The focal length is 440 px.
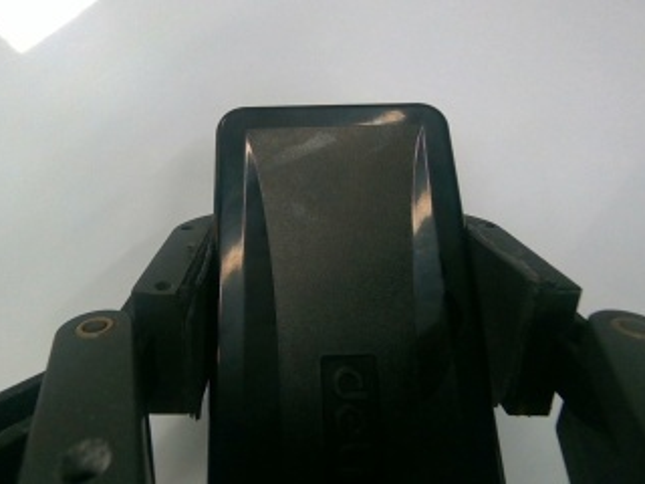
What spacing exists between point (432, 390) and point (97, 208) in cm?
10.2

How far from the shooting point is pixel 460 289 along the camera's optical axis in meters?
0.08

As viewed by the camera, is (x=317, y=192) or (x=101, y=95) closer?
(x=317, y=192)

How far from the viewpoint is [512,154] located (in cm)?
13.9

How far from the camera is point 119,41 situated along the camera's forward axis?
14.0 cm

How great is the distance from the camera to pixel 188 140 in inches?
5.17

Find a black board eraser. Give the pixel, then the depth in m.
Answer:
(333, 202), 0.085 m

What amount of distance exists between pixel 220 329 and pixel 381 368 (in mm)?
29

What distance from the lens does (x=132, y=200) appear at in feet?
0.41

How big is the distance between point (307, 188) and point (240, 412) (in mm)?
43

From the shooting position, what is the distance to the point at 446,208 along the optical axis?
0.09m

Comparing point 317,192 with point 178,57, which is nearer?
point 317,192

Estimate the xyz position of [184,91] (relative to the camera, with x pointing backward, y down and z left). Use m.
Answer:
(-0.136, -0.048, 0.044)

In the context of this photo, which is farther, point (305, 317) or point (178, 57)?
point (178, 57)

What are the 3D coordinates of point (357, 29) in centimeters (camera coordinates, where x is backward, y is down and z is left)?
(-14.8, -7.2, -1.2)

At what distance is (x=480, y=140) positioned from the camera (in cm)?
13.9

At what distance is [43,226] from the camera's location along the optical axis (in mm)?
120

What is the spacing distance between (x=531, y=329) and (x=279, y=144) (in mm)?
56
